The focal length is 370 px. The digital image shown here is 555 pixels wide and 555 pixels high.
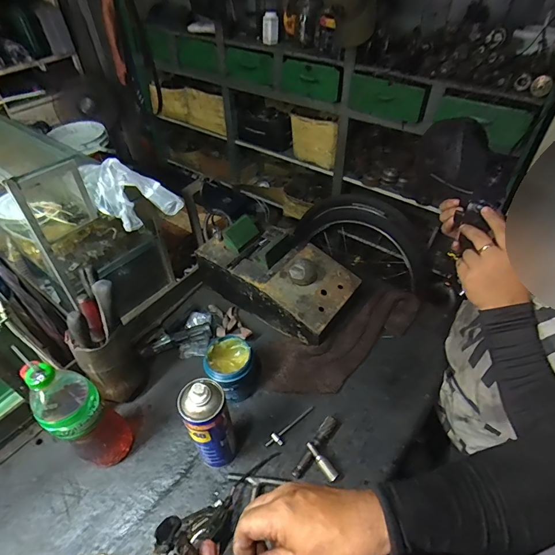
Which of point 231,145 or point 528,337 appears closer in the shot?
point 528,337

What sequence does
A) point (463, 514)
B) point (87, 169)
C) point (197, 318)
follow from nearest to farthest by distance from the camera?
1. point (463, 514)
2. point (87, 169)
3. point (197, 318)

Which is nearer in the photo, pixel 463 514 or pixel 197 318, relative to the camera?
pixel 463 514

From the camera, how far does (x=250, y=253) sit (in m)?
0.844

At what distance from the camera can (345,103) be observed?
4.463 feet

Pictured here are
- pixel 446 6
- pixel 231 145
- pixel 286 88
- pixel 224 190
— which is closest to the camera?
pixel 446 6

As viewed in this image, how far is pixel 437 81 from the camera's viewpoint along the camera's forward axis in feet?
3.703

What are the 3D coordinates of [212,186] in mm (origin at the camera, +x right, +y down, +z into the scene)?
(-367, -516, 2091)

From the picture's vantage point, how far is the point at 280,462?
644 millimetres

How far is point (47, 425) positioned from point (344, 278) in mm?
594

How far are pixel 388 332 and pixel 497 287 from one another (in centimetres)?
35.4

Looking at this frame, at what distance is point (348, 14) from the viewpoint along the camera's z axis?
1.119 metres

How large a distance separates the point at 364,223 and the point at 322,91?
539 mm

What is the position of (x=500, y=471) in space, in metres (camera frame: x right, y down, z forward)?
(0.218, 0.190, 0.362)

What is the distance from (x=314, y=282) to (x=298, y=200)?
3.469ft

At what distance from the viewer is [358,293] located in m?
0.865

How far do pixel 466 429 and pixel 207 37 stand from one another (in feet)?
5.561

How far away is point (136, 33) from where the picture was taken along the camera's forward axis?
1.765 m

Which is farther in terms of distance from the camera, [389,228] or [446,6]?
[389,228]

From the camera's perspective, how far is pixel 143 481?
627mm

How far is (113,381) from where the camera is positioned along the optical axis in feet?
2.168

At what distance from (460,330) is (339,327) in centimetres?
23.7

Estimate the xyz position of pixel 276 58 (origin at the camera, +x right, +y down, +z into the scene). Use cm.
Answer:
(-0.6, -85.5, 144.2)
